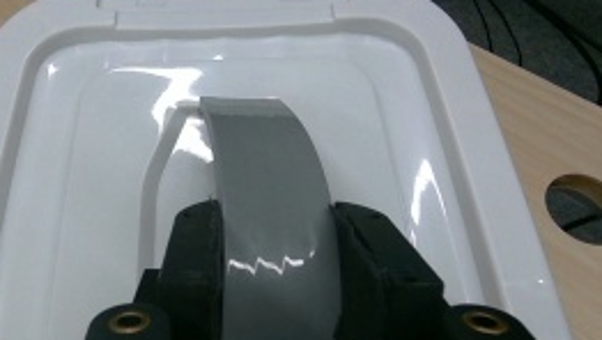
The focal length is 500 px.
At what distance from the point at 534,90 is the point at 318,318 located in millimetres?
342

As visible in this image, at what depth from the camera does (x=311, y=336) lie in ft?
0.306

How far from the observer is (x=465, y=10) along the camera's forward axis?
140.0 centimetres

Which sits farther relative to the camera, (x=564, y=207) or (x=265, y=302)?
(x=564, y=207)

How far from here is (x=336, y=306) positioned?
0.316 ft

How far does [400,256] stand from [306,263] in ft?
0.071

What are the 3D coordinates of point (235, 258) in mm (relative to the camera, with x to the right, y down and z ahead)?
(-13, 17, 97)

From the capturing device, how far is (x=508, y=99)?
0.377 metres

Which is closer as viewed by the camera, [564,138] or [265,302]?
[265,302]

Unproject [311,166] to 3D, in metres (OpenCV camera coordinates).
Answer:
(0.002, -0.001, 0.128)

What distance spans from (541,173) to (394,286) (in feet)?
0.992

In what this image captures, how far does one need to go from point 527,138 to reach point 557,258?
87mm

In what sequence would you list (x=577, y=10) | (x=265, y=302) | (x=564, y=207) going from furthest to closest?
(x=577, y=10), (x=564, y=207), (x=265, y=302)

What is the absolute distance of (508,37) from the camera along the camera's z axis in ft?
4.462

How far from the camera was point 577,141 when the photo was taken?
36.4 centimetres

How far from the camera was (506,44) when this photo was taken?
1.346 metres

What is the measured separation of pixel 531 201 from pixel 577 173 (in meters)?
0.041

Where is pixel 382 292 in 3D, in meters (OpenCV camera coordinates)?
(0.012, 0.019, 0.078)

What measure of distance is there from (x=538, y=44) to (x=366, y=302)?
1.434m

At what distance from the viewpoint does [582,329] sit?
291 millimetres

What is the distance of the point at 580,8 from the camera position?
144.4 cm

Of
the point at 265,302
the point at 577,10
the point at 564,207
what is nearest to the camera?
the point at 265,302
